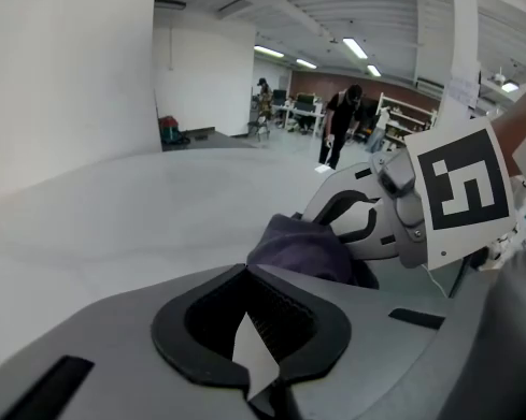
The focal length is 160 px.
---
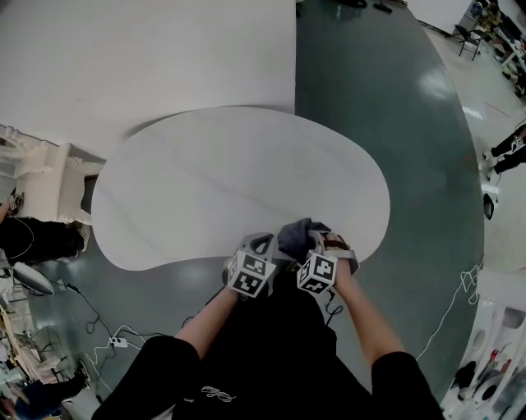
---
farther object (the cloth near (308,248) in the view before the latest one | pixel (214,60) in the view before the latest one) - Pixel (214,60) in the view before the latest one.
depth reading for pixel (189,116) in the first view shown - 268.1 centimeters.
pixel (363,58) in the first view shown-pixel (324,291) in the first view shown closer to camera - Pixel (324,291) in the first view shown.
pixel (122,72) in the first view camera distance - 21.2 centimeters.
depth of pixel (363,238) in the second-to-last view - 14.5 centimeters.
